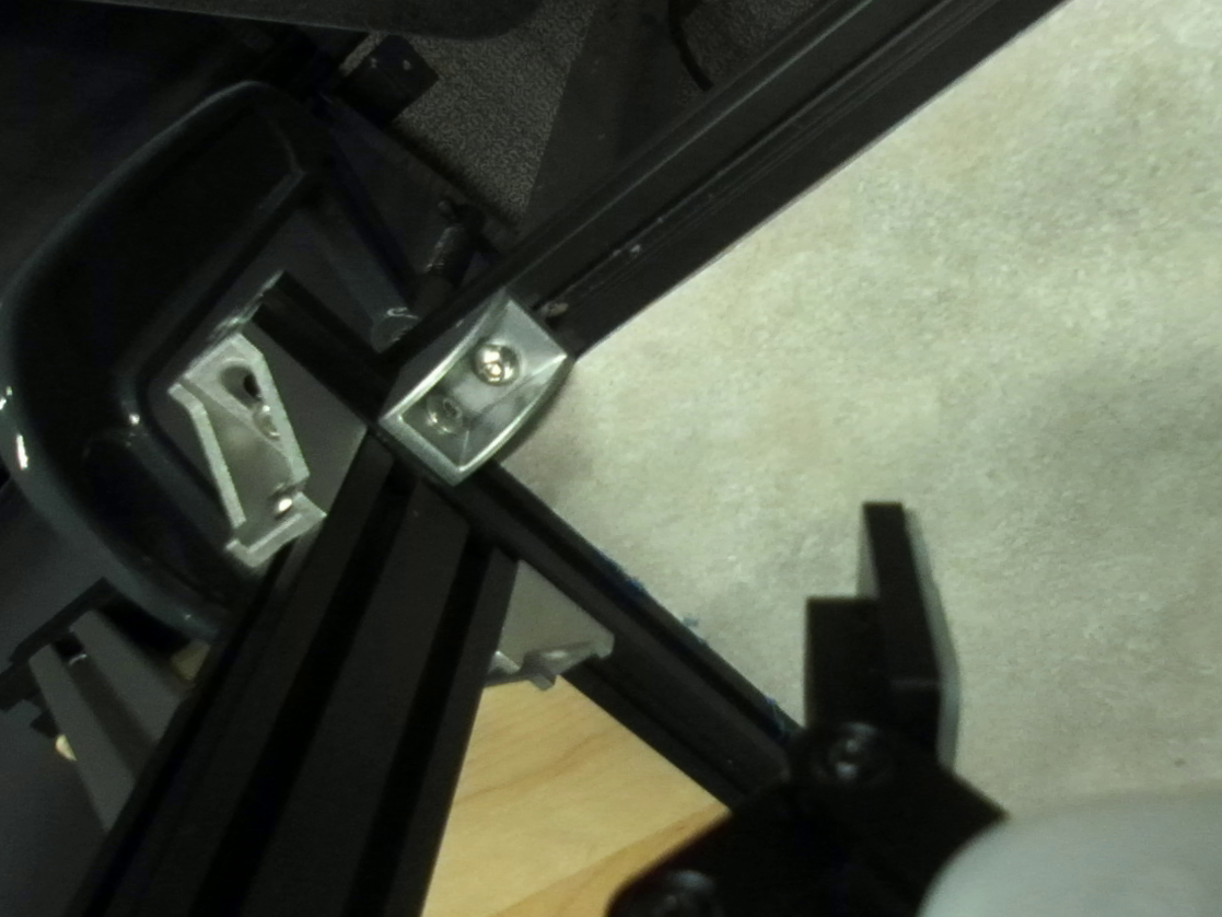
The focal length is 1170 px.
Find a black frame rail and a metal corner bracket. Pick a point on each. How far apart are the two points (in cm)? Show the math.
Black frame rail: at (804, 120), depth ≈ 20.4 cm
Metal corner bracket: at (476, 385), depth ≈ 22.6 cm
Difference in the image plane ≈ 7.7 cm
Depth difference = 22.6 - 20.4 = 2.2 cm
Distance = √(difference in the image plane² + depth difference²) = √(7.7² + 2.2²) = 8.0 cm
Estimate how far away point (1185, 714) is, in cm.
29.7
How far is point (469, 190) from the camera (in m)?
1.164
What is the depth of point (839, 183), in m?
0.210
